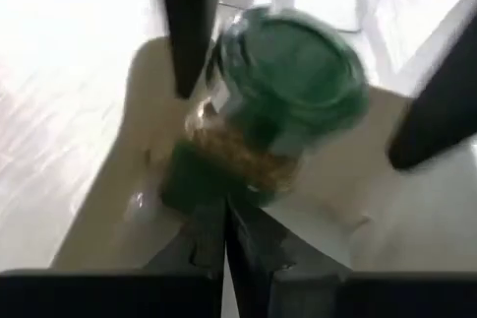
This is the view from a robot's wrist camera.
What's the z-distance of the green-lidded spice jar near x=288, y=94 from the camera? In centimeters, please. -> 8.4
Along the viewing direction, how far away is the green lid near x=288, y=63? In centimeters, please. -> 8.9
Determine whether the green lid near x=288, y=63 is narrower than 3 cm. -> no
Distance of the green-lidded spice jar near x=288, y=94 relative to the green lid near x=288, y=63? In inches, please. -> 0.4
